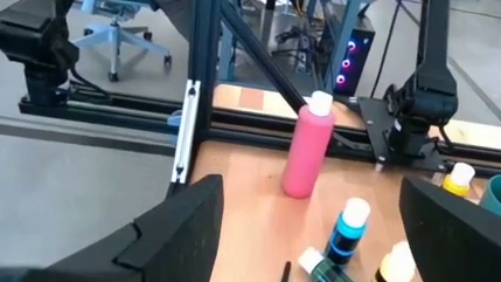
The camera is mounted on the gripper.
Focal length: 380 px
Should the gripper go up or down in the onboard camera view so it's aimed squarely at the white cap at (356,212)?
Down in the wrist-cam view.
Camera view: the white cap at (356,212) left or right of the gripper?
Right, as far as I can tell.
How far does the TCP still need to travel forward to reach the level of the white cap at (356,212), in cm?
26.7cm or so.
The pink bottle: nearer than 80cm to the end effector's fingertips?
yes
